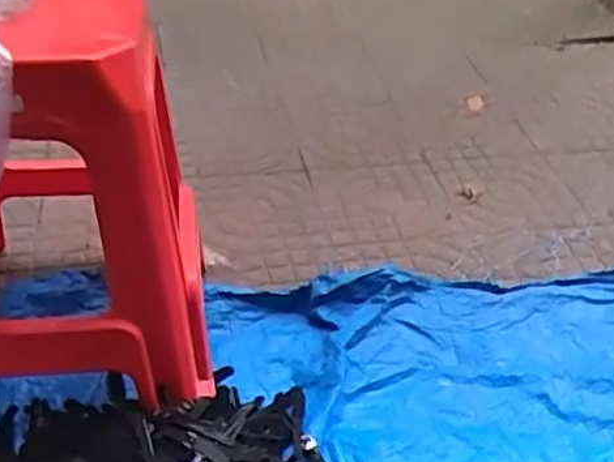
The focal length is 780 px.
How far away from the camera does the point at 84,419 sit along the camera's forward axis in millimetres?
962

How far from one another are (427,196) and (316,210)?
9.20 inches

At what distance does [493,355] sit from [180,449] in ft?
1.746

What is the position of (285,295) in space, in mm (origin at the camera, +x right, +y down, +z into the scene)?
(-33, 101, 1214)

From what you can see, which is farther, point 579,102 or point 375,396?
point 579,102

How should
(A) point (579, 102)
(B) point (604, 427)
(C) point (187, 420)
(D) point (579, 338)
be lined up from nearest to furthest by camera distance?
(C) point (187, 420)
(B) point (604, 427)
(D) point (579, 338)
(A) point (579, 102)

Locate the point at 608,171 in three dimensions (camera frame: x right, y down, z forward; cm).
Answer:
(63.6, -12.5, 166.6)

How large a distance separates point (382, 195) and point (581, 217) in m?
0.387

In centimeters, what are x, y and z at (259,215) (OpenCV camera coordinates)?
(-9.0, -2.8, 148.2)

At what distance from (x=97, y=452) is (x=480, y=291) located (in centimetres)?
68.8

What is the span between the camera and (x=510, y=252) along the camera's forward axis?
141.9 cm

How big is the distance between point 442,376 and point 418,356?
1.84 inches

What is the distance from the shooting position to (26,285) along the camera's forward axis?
1.170 meters

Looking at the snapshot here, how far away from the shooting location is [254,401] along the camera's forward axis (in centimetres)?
106.0

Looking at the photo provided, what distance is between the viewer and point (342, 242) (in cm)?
141.8

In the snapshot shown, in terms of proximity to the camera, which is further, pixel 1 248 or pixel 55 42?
pixel 1 248

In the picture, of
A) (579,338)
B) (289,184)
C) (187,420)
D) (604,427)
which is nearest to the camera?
(187,420)

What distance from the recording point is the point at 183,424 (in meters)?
0.941

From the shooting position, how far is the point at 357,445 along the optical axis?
1.018 m

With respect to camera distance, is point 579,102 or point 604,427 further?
point 579,102

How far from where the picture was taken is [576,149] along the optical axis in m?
1.734

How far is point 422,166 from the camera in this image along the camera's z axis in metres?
1.599

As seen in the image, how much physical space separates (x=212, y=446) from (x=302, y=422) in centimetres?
15.2
